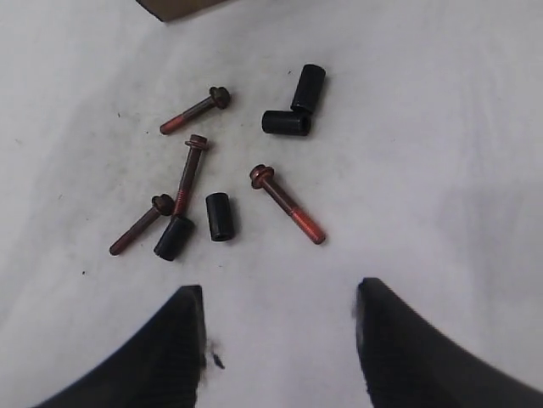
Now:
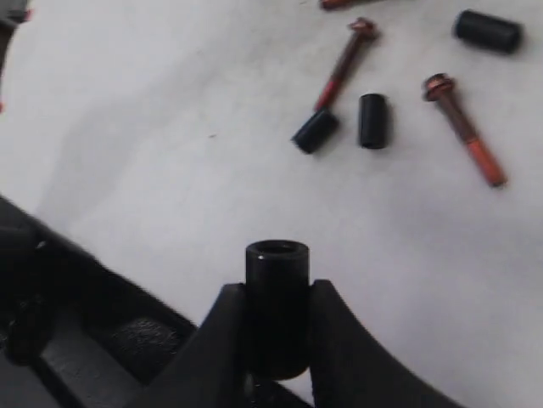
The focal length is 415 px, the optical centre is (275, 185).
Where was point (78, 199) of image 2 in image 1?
out of view
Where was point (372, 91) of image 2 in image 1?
[213, 191]
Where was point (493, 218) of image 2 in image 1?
[327, 271]
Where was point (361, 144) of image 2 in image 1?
[214, 239]
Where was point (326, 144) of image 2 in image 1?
[187, 246]
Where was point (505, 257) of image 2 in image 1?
[344, 302]
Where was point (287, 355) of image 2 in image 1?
out of view
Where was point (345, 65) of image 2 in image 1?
[188, 174]
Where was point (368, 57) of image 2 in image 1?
[207, 164]
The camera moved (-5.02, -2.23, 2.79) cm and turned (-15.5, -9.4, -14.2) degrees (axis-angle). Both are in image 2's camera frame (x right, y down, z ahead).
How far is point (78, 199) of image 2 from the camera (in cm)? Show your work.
Same point in image 1: out of view, so can't triangulate
Depth ≈ 47.0 cm
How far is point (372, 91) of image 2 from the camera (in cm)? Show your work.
Same point in image 1: (213, 191)
Lens distortion: small
With the camera's turn undone = (213, 191) rotated by (15.5, 9.4, 14.2) degrees = (295, 70)
Parallax in x = 295 - 372 = -77 px
Pixels from centre = 295 - 275 = 20 px
Depth = (focal length * move right - pixels from centre * move ahead) / parallax = (415 * (-5.02) - 20 * 2.79) / (-77) = (-2083.3 - 55.8) / (-77) = -2139.1 / (-77) = 27.8 cm
